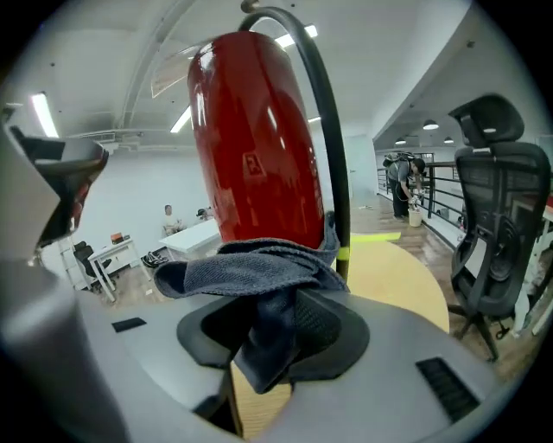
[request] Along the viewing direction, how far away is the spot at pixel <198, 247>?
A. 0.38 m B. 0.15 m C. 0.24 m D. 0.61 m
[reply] D
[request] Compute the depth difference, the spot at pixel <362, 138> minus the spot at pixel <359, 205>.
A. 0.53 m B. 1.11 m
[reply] A
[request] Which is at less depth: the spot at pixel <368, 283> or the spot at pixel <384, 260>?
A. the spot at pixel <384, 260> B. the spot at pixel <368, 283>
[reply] B
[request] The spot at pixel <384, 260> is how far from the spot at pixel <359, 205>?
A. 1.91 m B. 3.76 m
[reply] B
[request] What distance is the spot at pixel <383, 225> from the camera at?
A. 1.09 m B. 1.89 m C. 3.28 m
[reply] B
